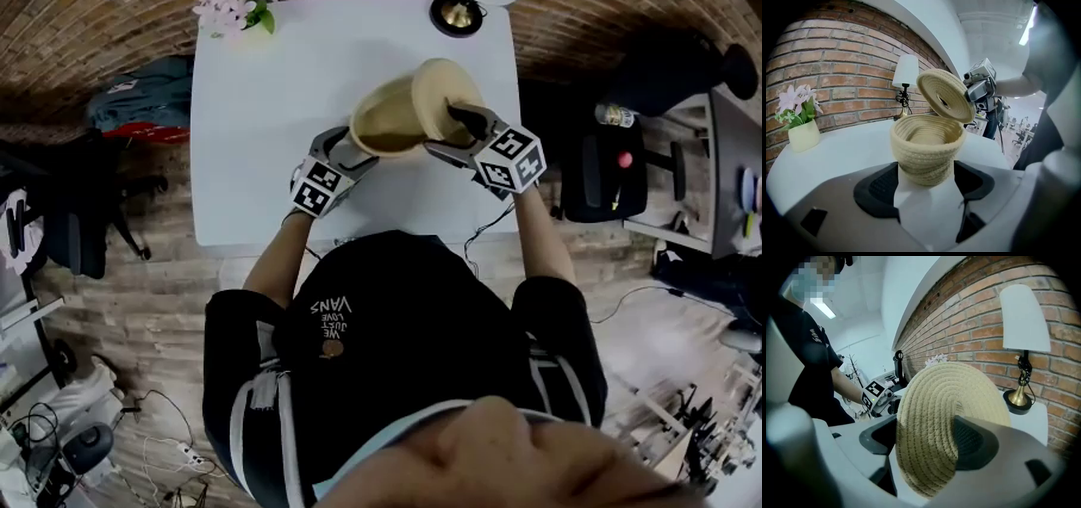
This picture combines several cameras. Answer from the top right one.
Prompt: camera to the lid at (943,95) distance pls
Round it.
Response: 20 centimeters

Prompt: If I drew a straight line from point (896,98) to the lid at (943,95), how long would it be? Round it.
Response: 38 centimeters

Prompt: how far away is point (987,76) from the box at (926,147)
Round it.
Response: 25 centimeters

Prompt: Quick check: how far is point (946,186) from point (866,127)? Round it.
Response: 39 centimeters

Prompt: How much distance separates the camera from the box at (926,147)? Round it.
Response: 7 centimeters

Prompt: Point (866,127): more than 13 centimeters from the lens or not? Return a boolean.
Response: true

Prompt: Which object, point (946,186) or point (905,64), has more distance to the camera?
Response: point (905,64)

